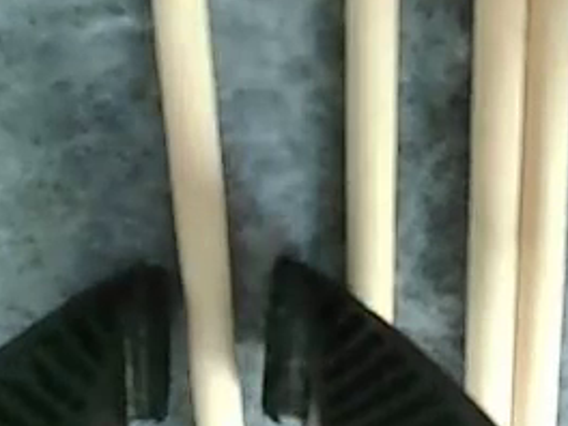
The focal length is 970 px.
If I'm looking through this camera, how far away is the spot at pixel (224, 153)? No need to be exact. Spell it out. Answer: Eleven centimetres
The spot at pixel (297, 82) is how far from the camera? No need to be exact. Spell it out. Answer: Eleven centimetres
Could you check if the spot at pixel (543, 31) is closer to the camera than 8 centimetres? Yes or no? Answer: No
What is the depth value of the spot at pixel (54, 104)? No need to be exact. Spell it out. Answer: Eleven centimetres
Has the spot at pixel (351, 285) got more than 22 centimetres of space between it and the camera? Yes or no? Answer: No
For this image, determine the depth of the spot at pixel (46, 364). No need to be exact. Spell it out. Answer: Ten centimetres
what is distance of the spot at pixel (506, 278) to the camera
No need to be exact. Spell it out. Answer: Twelve centimetres
